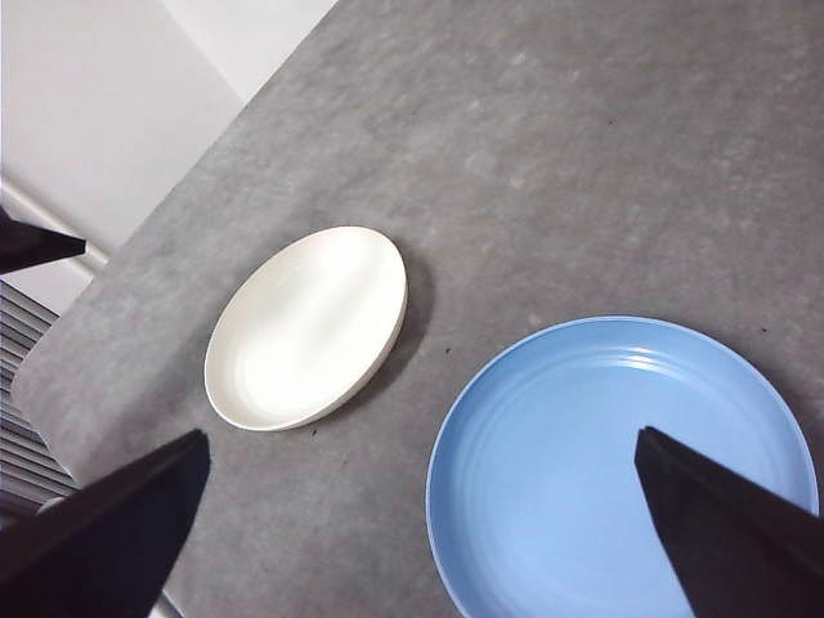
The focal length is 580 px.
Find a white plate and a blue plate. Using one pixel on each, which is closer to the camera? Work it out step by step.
White plate: at (310, 326), depth ≈ 51.2 cm
Blue plate: at (618, 470), depth ≈ 32.6 cm
Compare the depths: 32.6 < 51.2
Closer to the camera: blue plate
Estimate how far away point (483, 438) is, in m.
0.364
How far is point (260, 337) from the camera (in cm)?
52.8
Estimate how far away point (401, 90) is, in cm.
67.2
